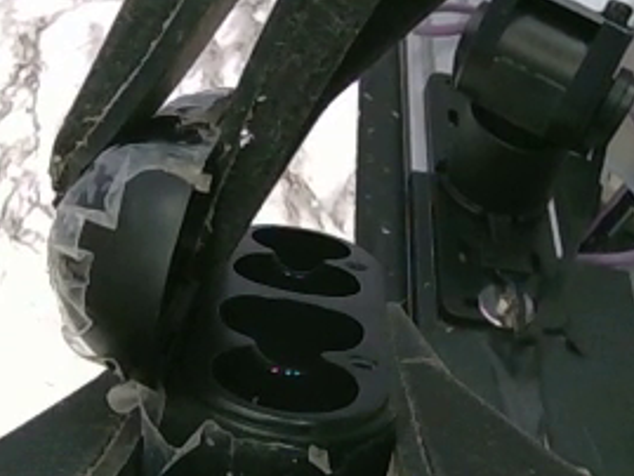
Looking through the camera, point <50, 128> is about 52.3cm away.
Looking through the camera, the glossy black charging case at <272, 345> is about 11.8cm away.
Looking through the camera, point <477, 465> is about 8.5cm away.
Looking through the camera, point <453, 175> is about 52.9cm away.
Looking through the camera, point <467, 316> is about 48.3cm away.
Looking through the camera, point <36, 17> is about 58.2cm away.
